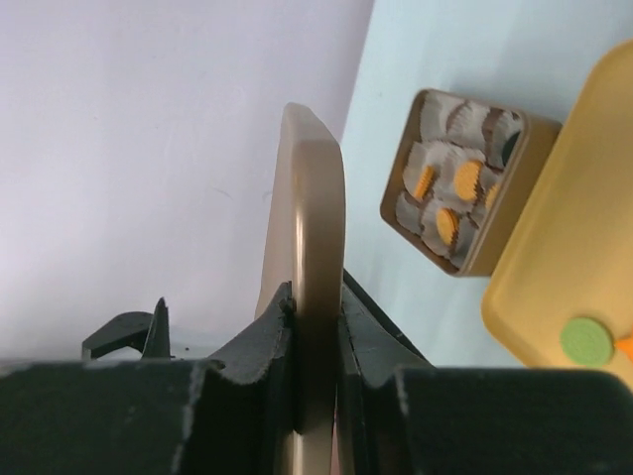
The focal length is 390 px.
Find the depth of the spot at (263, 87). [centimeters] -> 74.4
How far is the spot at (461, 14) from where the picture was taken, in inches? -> 19.9
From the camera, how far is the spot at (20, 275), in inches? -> 28.8
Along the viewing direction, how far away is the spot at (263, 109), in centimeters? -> 76.2
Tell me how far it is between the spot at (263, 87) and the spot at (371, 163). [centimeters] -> 25.8
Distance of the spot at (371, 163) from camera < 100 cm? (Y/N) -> Y
